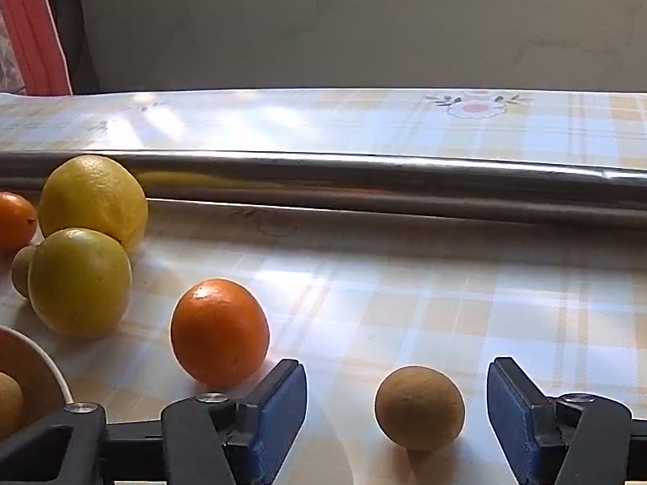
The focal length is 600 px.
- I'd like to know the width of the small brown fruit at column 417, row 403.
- About 2.7 cm across.
